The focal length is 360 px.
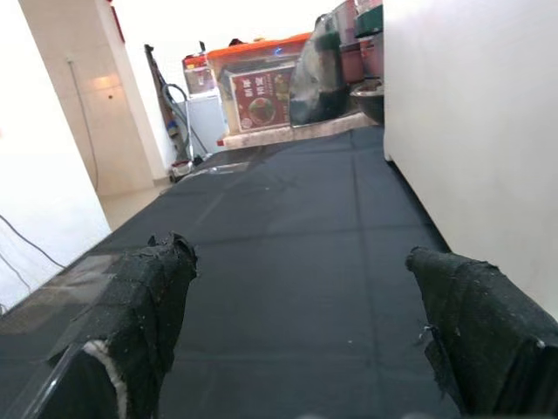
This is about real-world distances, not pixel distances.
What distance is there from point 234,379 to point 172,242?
0.553ft

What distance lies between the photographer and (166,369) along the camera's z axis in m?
0.082

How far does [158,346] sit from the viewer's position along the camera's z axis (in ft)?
0.248

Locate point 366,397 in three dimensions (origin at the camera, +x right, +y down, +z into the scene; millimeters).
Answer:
(46, 105, 199)

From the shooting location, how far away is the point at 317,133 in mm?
1031

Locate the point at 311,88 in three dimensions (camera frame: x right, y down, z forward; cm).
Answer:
(8.0, -34.7, 101.0)

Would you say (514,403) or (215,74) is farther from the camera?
(215,74)

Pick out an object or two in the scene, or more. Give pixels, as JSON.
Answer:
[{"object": "white tabletop", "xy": [471, 132]}]

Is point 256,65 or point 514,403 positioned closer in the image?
point 514,403

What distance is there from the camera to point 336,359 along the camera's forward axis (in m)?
0.229

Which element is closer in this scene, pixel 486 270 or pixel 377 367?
pixel 486 270

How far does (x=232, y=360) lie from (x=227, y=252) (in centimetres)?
16.1

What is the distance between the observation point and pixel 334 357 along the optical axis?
0.757 feet

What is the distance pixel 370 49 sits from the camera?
92.8 cm

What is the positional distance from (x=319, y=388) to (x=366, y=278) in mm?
114

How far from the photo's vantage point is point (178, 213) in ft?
1.764

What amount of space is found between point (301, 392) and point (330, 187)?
342mm

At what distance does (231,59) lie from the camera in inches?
39.53
